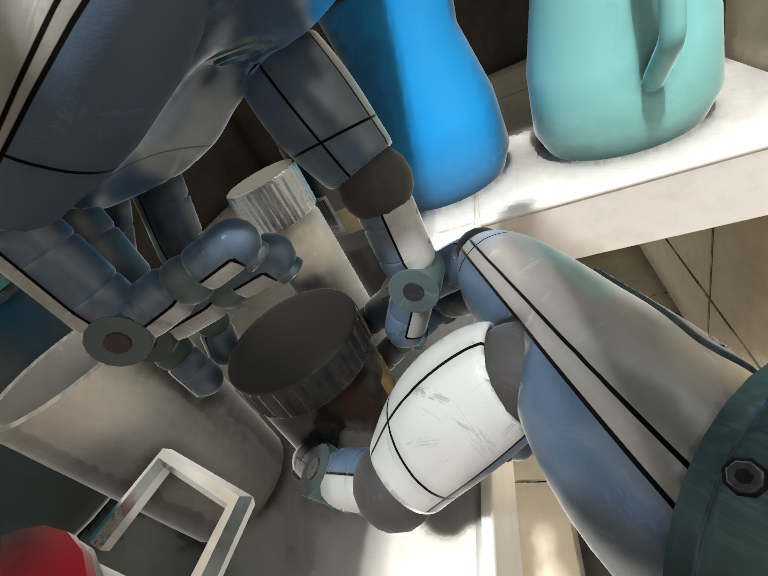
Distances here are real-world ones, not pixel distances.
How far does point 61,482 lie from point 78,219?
0.209 metres

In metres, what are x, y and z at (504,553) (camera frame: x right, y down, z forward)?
(0.048, 0.107, 0.156)

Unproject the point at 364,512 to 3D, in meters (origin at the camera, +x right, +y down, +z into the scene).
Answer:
(-0.005, 0.056, 0.096)

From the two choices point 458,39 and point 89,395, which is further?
point 458,39

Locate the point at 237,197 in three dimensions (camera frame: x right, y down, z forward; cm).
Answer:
(-6.5, -4.0, 17.1)

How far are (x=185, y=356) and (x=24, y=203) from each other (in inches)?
3.42

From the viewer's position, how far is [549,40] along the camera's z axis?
28.6 centimetres

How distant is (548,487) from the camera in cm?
55.0

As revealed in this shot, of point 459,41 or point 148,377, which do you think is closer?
point 148,377

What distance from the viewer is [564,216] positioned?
0.305m

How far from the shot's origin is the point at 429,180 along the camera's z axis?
0.345 metres

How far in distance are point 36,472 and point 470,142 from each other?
1.198 ft

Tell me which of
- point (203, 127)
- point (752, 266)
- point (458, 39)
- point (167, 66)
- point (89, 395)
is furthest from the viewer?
point (752, 266)

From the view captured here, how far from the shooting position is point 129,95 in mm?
62

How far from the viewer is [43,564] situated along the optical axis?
0.097 meters

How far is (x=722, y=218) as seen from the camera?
0.286 metres

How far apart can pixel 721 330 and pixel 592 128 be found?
0.420m

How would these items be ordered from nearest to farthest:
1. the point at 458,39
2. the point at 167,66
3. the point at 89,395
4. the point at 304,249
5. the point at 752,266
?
1. the point at 167,66
2. the point at 89,395
3. the point at 304,249
4. the point at 458,39
5. the point at 752,266

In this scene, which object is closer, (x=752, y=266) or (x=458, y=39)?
(x=458, y=39)

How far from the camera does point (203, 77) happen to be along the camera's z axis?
90 millimetres

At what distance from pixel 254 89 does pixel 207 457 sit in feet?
0.484

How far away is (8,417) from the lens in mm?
153

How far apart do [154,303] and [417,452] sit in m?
0.067
